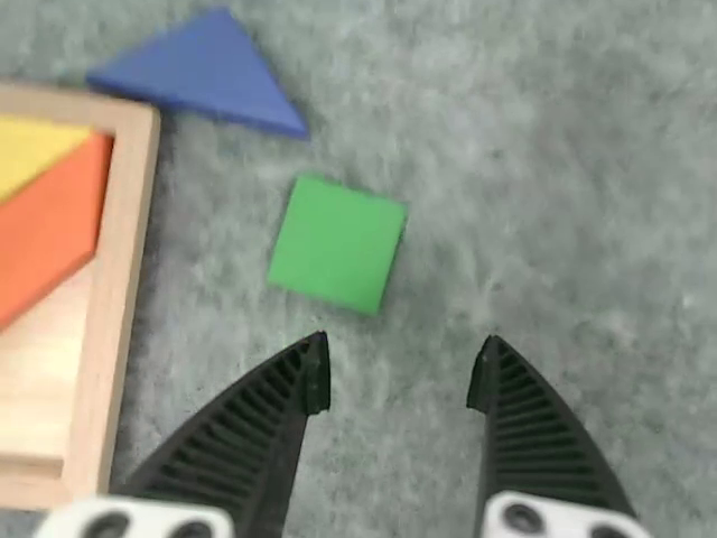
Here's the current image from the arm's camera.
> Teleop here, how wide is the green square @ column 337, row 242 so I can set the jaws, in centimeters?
approximately 3.7 centimeters
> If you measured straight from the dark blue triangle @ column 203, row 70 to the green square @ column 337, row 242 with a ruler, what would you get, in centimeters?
approximately 6.8 centimeters
